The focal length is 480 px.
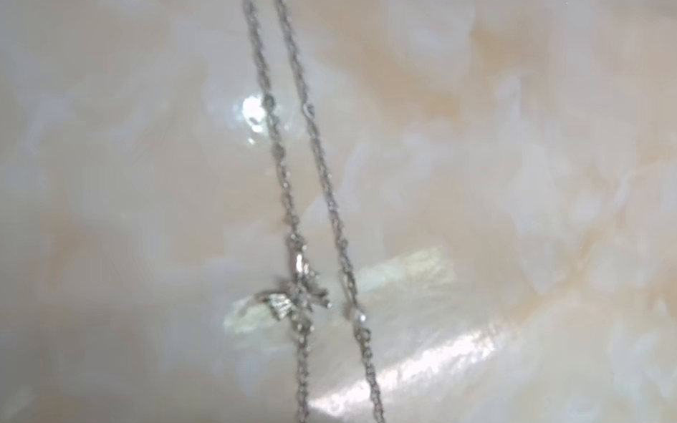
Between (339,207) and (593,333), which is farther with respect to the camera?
(593,333)

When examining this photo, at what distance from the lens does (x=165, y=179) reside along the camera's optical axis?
0.281ft

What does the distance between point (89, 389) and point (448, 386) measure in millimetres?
69

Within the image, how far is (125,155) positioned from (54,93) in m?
0.013

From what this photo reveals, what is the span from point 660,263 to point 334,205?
3.90 inches

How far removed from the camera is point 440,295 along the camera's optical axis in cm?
10.4

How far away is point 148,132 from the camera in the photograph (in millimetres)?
85

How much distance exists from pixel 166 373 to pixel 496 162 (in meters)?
0.080

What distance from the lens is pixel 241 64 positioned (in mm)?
90

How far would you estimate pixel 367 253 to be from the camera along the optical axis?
0.098m

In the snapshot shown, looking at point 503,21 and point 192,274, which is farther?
point 503,21

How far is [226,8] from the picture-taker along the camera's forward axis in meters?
0.089

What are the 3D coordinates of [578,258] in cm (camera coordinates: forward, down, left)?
(11.9, 1.1, -6.2)

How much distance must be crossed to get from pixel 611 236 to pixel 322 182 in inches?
3.20

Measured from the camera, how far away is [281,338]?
3.63 inches

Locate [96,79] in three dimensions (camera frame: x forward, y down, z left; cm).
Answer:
(8.2, -2.0, 3.9)

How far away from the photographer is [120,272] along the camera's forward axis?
0.273 ft

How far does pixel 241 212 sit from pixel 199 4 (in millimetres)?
35

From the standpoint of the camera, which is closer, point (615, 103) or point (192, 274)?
point (192, 274)

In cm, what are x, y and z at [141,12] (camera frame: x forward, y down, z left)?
(8.5, -3.1, 3.3)

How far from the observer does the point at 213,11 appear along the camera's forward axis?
0.088 m
